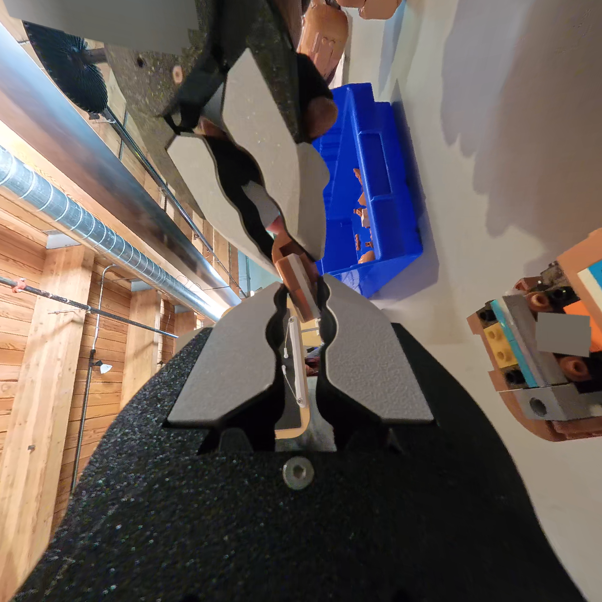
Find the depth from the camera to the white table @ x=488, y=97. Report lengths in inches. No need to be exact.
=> 6
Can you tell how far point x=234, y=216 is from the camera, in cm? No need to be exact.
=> 14
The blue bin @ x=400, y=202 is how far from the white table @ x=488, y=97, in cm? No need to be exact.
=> 10
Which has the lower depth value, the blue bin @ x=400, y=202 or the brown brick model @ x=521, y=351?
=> brown brick model
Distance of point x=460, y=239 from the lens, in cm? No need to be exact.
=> 20
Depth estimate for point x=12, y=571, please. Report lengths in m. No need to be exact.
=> 1.75
